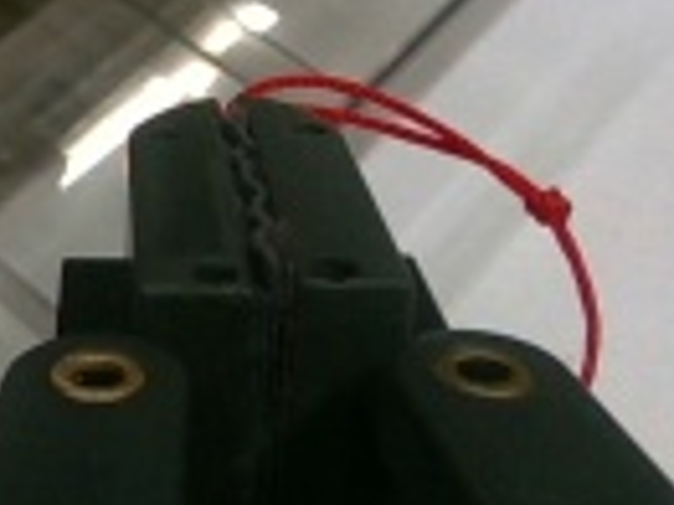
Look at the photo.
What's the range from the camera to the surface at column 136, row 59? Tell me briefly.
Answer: 10.8 in.
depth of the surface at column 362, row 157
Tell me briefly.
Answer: Somewhere near 10.8 in.
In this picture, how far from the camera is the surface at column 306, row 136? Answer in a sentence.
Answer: I'd say 4.3 in.
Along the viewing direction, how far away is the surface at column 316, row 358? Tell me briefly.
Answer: Estimated at 3.2 in.
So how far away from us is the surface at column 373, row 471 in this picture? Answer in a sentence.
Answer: It's about 3.4 in away.
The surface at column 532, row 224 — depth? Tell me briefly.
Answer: Close to 10.6 in.
